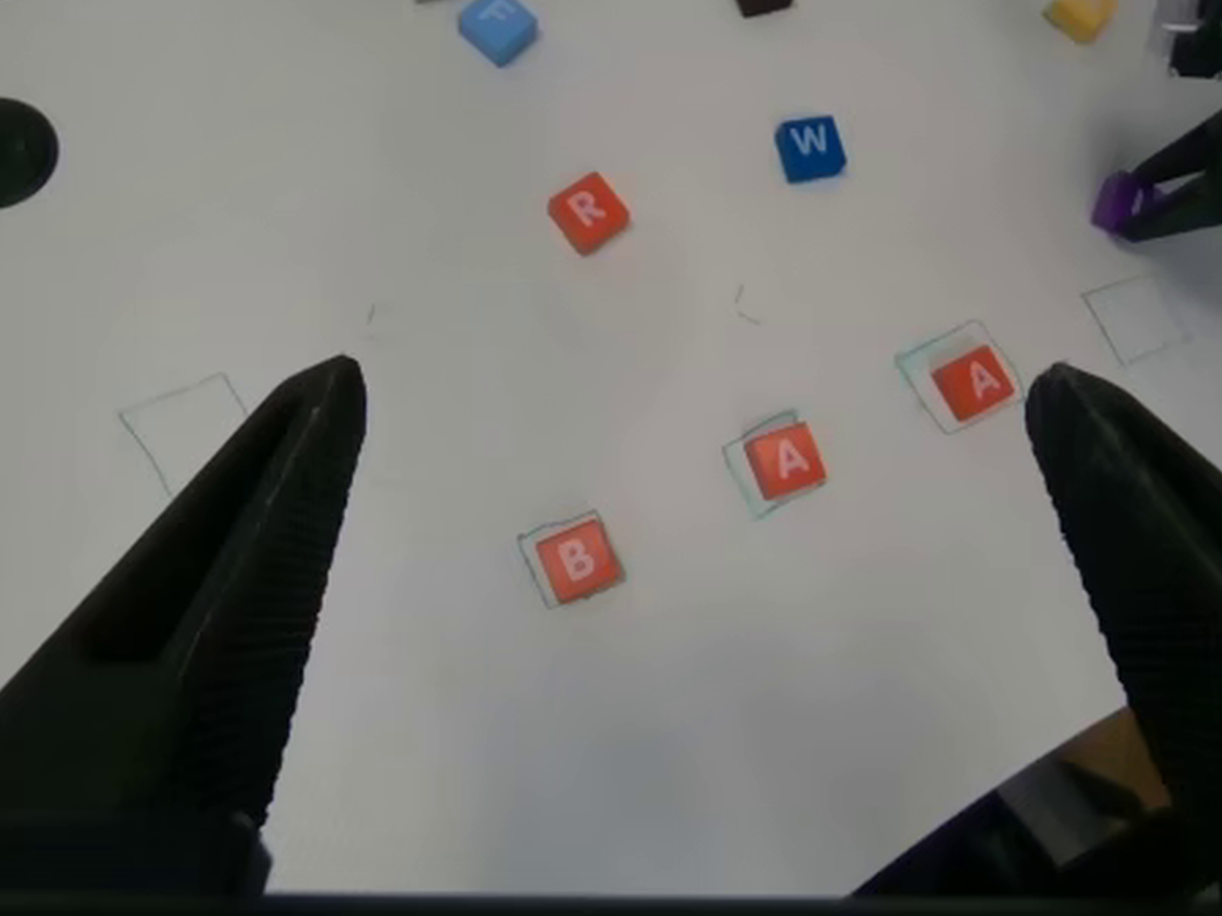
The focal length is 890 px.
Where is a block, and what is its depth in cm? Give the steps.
Location: (501, 25)
Opposite edges: (474, 1), (524, 51)
Span in the image = √((524 - 474)² + (51 - 1)²) = 71 px
Physical span ≈ 3.6 cm
Distance from the camera = focal length · physical span / span in the image = 890 · 3.6 / 71 = 45.1 cm
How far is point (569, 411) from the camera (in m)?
0.43
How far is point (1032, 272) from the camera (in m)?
0.49
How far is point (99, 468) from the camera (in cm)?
39.5
